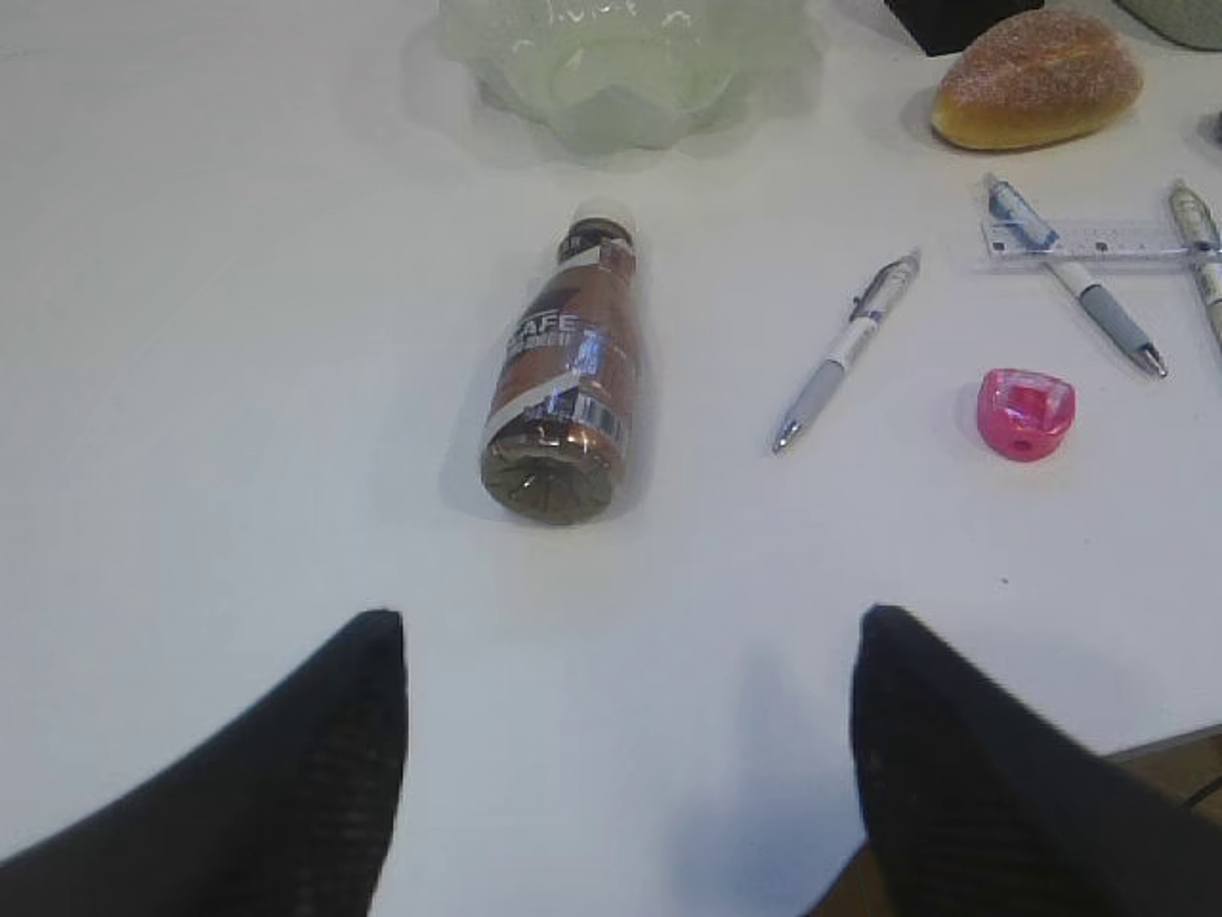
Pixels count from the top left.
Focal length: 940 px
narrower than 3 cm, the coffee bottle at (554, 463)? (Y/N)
N

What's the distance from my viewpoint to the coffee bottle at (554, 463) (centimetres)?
I'd say 35.8 cm.

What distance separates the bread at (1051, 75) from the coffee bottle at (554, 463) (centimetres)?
Around 34.6 cm.

